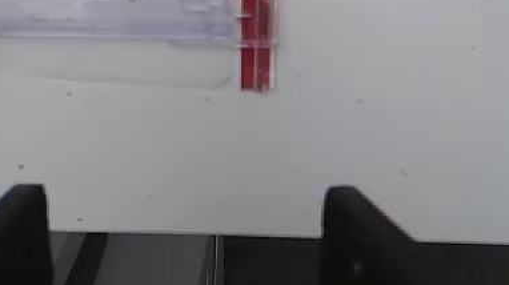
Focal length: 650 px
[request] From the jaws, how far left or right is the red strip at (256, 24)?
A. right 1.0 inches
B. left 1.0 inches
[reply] A
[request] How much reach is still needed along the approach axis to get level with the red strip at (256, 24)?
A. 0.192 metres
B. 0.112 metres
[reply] B
